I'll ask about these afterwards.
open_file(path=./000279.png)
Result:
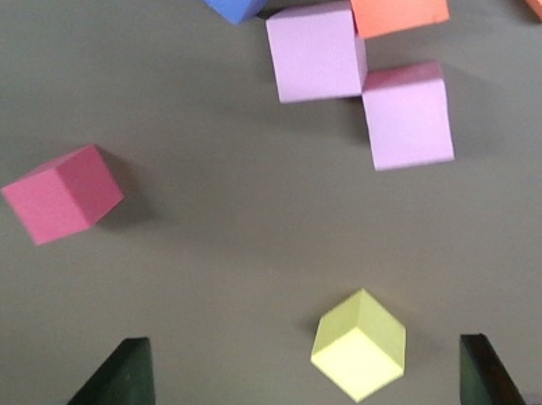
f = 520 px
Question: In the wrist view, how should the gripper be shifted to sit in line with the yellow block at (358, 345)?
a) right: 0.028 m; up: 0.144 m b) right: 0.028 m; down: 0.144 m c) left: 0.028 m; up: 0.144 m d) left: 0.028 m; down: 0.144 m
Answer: b

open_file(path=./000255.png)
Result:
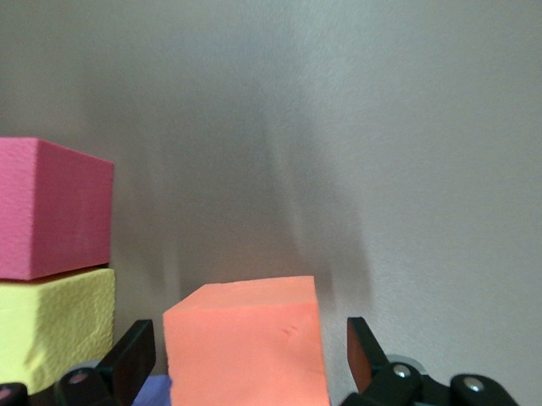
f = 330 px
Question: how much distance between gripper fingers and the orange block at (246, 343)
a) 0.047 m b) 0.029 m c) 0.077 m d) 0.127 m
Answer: a

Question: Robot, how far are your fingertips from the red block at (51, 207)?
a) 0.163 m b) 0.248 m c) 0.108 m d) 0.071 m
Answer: c

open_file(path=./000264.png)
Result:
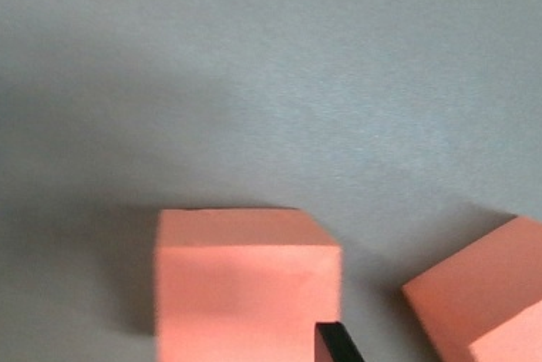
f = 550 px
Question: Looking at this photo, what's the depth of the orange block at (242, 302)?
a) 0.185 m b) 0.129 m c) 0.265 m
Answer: a

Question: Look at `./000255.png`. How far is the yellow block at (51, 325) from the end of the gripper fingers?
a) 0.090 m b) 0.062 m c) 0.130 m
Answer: a

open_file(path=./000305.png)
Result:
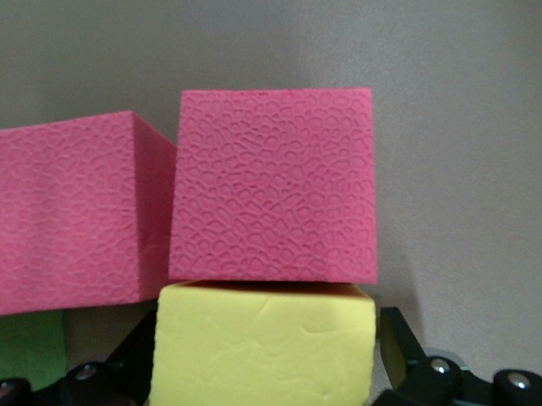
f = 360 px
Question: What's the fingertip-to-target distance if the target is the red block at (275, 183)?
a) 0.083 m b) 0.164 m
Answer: a

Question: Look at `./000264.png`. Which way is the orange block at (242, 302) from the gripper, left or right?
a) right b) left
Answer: a

